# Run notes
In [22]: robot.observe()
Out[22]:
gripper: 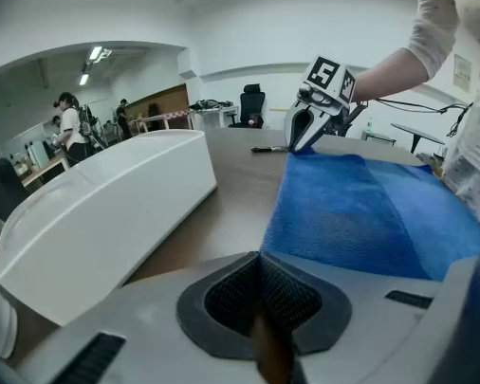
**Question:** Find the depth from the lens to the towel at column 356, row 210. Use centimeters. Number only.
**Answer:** 14.2

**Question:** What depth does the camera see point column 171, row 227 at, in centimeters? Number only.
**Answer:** 15.0

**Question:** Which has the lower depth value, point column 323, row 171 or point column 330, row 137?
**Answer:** point column 323, row 171

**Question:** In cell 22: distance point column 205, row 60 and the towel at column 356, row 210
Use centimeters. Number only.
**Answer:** 341.0

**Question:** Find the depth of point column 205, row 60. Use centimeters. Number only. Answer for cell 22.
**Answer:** 218.8

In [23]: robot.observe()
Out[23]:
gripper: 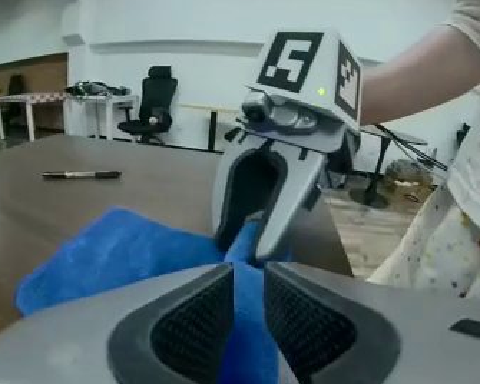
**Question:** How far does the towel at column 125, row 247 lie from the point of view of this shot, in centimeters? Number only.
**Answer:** 19.5

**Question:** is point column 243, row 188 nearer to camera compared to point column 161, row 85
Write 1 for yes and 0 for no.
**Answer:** 1

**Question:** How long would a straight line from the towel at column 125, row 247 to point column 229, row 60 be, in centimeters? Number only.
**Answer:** 255.5

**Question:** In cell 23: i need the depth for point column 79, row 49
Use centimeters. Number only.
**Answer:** 225.7

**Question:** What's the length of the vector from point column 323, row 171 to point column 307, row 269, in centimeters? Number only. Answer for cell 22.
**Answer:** 19.5

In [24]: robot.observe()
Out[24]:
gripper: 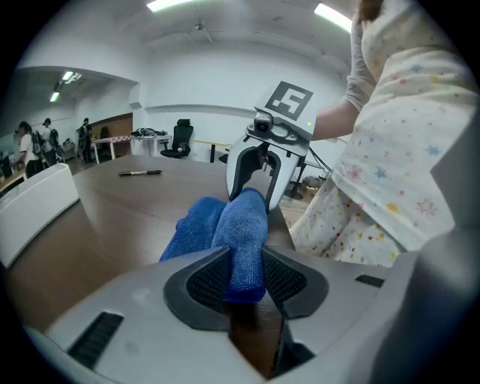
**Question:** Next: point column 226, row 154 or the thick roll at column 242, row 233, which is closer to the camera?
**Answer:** thick roll at column 242, row 233

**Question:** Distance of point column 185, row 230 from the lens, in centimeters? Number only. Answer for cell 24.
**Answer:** 14.5

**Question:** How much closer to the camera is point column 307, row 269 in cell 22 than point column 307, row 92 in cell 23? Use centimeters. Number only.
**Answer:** 6.4

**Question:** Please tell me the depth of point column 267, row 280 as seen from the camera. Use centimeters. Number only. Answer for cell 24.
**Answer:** 9.3

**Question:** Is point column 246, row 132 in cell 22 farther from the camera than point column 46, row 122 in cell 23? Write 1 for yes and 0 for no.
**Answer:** 0

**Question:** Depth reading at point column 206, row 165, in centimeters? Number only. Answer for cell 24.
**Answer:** 46.4

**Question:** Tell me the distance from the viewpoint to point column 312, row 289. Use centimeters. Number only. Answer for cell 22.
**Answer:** 5.8

